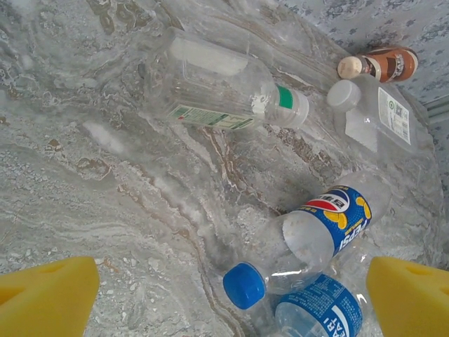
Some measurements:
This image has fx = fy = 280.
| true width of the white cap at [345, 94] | 4.1 centimeters |
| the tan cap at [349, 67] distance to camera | 41.2 centimeters |
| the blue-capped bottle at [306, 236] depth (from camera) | 23.1 centimeters |
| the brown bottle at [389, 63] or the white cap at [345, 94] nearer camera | the white cap |
